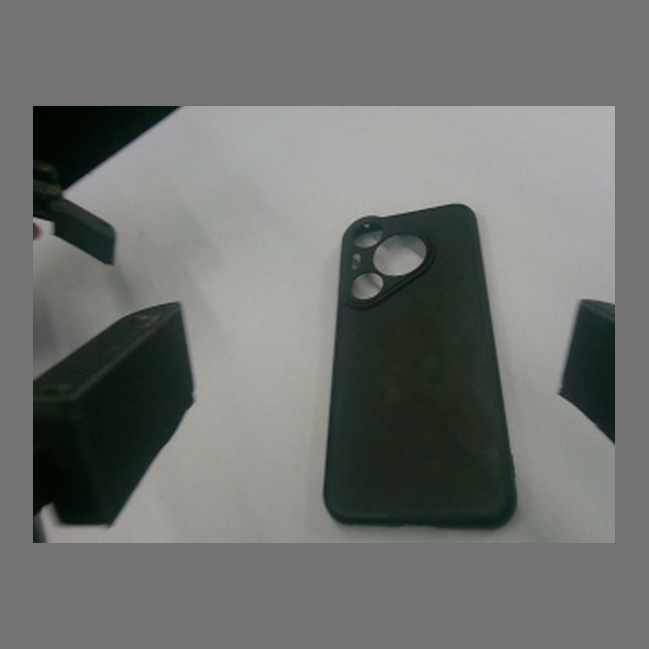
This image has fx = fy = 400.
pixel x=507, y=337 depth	17.9 cm
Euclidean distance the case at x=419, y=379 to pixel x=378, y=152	18.1 cm
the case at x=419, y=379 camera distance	17.6 cm
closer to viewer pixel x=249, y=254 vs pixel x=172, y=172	Pixel x=249, y=254
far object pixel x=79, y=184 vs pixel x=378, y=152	Pixel x=79, y=184
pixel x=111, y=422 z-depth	6.6 cm
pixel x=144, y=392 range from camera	7.4 cm
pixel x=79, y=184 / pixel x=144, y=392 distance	43.7 cm
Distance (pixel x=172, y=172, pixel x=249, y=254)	15.6 cm
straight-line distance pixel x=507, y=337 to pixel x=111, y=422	16.5 cm
